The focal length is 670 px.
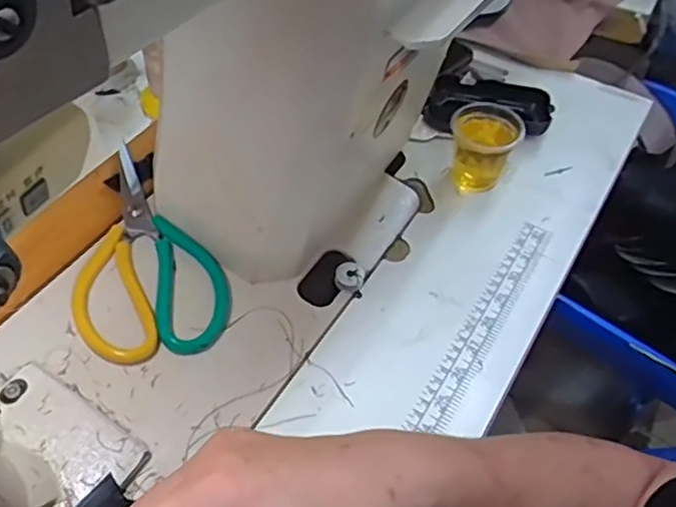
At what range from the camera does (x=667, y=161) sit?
3.342ft

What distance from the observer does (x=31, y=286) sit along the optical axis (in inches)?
18.50

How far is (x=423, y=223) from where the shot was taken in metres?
0.55

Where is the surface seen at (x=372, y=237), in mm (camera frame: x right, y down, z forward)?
(27, -13, 540)

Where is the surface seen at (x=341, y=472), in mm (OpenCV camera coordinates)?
(1, 89, 273)

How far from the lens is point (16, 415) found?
406 millimetres

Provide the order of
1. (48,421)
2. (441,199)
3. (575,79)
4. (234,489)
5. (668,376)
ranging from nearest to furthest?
(234,489) < (48,421) < (441,199) < (575,79) < (668,376)

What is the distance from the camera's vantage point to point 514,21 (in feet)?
2.46

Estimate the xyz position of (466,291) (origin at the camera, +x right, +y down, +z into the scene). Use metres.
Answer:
(0.097, 0.028, 0.511)

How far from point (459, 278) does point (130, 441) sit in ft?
0.87

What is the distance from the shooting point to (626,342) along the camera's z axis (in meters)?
0.82

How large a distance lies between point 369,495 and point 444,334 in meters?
0.23

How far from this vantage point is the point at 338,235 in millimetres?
520

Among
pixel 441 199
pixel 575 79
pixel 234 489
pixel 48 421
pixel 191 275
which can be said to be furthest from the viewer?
pixel 575 79

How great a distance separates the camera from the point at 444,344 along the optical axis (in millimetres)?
480

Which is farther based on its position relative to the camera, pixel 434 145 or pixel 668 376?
pixel 668 376

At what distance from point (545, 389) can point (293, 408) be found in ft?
2.89

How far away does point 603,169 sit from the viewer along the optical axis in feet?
1.95

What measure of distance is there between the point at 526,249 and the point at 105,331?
32.5 cm

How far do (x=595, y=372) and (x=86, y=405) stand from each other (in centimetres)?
96.9

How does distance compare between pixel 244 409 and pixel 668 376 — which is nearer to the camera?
pixel 244 409

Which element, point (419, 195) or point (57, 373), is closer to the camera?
point (57, 373)

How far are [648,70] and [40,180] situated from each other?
67.09 inches
